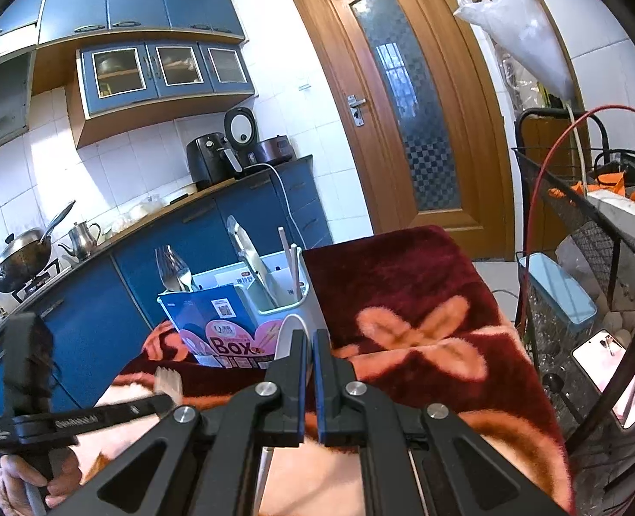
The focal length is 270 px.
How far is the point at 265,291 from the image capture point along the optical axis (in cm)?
30.0

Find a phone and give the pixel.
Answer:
[608,372]

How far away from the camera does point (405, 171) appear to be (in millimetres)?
1329

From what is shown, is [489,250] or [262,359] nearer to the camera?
[262,359]

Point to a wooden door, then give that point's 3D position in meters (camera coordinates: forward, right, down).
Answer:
(406, 121), at (1.197, 0.465, -0.711)

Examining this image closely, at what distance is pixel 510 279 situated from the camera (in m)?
1.114

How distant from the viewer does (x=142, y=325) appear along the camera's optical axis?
0.692m

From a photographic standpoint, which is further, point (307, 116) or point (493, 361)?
point (307, 116)

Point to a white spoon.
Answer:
(289, 333)

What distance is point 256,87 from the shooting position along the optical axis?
1447 mm

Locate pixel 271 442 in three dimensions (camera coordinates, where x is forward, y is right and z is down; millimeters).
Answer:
(64, -13, 54)

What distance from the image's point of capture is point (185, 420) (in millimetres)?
58

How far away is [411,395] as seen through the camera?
7.71 inches

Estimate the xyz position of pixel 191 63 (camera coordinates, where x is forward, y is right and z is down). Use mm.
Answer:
(1030, -666, -1076)

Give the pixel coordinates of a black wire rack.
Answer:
(574,229)

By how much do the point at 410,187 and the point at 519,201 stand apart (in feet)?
2.052

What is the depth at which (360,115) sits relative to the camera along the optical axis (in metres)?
1.275

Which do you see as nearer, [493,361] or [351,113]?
[493,361]

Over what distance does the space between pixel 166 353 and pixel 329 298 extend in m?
0.303

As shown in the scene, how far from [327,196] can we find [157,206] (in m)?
1.007

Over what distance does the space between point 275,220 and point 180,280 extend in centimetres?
99.2
